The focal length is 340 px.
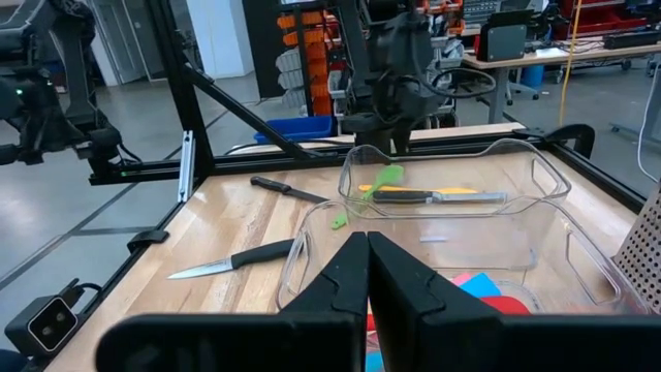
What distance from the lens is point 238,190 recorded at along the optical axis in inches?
26.65

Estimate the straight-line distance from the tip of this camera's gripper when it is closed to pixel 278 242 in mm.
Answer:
386

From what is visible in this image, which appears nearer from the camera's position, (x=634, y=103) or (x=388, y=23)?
(x=388, y=23)

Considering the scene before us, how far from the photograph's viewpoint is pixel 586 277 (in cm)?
37.6

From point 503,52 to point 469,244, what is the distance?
2.132 metres

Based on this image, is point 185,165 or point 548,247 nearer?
point 548,247

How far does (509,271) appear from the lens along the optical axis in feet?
1.313

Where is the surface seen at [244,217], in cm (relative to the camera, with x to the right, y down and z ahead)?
(-15.5, 5.4, 58.0)

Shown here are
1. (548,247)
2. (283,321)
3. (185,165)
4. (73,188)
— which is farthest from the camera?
(73,188)

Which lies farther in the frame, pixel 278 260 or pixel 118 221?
pixel 118 221

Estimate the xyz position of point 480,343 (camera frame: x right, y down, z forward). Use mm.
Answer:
(17, 18, 37)

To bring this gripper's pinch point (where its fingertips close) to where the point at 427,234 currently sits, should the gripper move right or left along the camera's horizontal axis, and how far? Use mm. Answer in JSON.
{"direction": "right", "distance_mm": 110}

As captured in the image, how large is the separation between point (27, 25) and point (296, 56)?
2.352m

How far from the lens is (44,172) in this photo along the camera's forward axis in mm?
3548

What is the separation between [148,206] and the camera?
2630 mm

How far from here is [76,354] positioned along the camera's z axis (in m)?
0.357

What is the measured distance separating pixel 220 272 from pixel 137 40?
6.361 meters

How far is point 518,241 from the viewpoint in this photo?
399 mm

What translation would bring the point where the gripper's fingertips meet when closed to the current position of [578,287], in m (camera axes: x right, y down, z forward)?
(0.267, 0.095, 0.256)

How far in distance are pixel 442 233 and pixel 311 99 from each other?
253.9 centimetres

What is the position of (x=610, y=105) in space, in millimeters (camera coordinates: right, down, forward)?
(2957, -856, 3435)

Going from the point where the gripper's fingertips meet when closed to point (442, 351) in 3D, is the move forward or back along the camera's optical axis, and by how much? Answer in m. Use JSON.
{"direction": "back", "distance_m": 0.062}

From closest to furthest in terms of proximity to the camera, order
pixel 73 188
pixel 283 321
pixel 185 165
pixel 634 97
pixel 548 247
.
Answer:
pixel 283 321
pixel 548 247
pixel 185 165
pixel 73 188
pixel 634 97

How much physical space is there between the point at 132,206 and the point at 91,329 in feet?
8.647

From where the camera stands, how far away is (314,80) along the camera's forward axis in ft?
8.951

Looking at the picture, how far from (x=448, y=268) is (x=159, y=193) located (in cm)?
289.2

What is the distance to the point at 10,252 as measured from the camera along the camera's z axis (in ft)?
7.208
